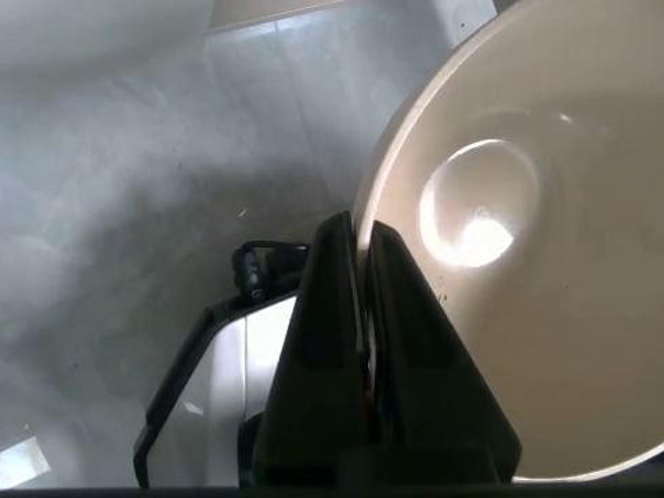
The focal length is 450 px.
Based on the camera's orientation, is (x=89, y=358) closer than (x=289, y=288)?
No

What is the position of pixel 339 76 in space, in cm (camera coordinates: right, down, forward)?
(0.9, -24.5, 64.7)

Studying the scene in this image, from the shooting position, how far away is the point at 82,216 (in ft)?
1.840

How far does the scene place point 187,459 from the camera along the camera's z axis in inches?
16.62

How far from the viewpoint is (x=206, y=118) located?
59.3 centimetres

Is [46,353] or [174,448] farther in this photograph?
[46,353]

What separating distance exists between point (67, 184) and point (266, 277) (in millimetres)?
303

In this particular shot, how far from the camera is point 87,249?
22.41 inches

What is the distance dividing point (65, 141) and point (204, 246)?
0.209 m

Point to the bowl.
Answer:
(574, 235)

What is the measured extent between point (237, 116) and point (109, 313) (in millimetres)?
311

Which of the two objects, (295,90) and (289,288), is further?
(295,90)

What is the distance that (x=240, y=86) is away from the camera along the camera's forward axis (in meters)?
0.602

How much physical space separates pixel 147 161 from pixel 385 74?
35.9 cm

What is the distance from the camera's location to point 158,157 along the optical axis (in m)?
0.580

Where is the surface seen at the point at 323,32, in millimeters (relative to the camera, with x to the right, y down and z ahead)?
(-14, -300, 630)

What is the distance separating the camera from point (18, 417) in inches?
22.41

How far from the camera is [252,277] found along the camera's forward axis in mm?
434
